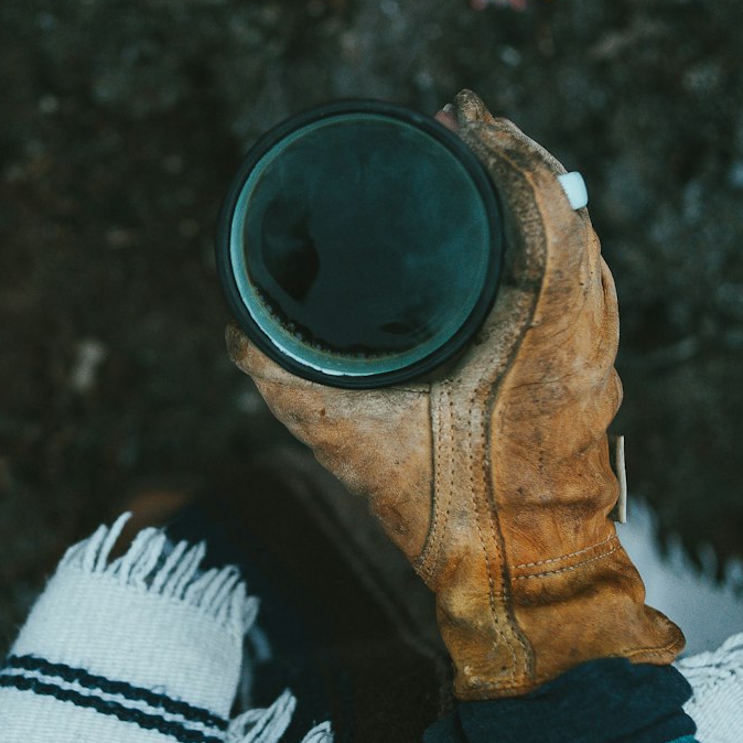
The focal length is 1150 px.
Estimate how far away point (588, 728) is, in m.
0.363
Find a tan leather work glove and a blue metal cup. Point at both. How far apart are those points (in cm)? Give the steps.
Tan leather work glove: pixel (503, 450), depth: about 37.5 cm
Blue metal cup: pixel (359, 246), depth: about 34.1 cm
Offset across the image: about 8.2 cm
Depth offset = 37.5 - 34.1 = 3.4 cm
Distance = sqrt(offset across the image^2 + depth offset^2) = sqrt(8.2^2 + 3.4^2) = 8.9 cm
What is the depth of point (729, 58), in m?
0.544
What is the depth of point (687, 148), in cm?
55.9
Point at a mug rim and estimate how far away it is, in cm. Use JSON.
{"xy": [448, 144], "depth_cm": 33.7}
